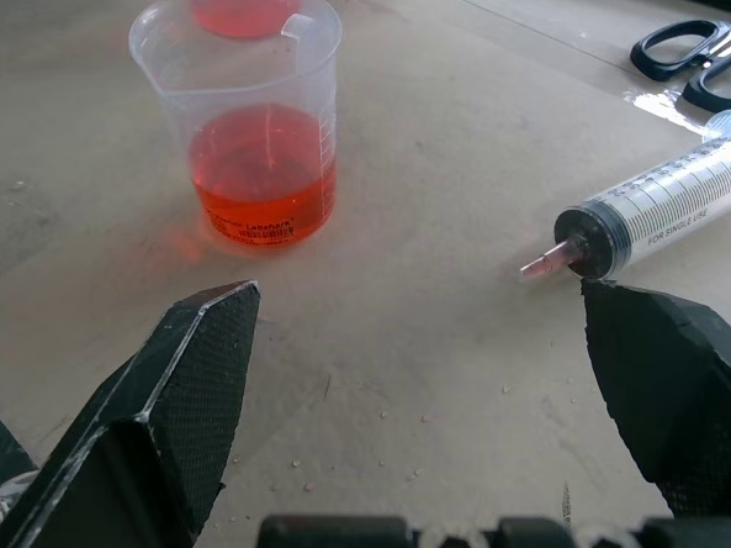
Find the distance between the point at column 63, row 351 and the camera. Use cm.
19 centimeters

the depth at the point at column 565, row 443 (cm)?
17 centimeters

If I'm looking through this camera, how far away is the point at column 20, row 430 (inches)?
7 inches

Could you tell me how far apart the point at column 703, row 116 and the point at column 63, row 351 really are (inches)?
14 inches

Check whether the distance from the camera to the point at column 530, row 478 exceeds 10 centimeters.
yes

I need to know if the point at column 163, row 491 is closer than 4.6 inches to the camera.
yes

